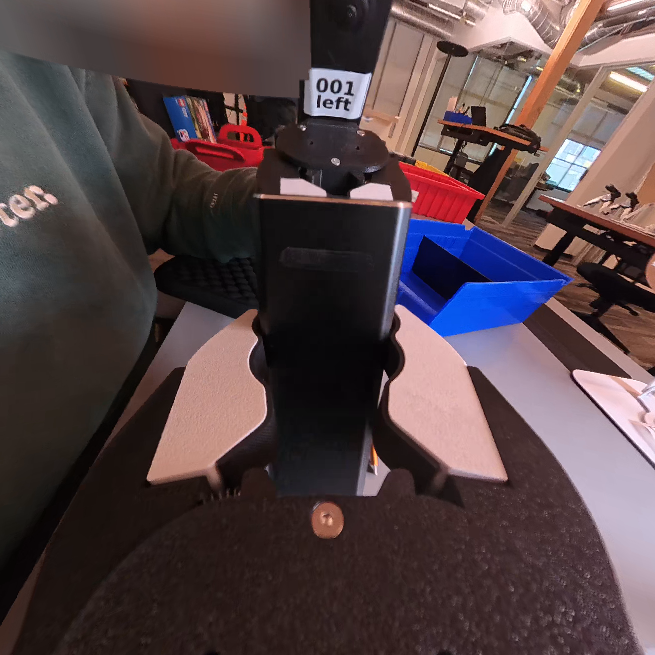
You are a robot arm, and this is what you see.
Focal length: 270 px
farthest of the surface at (263, 244) and the surface at (449, 189):
The surface at (449, 189)
the surface at (465, 51) camera range:
338.3 centimetres
the surface at (133, 313) or the surface at (512, 358) farther away:
The surface at (512, 358)
the surface at (484, 178) vs the surface at (394, 254) depth delta:
313.1 centimetres
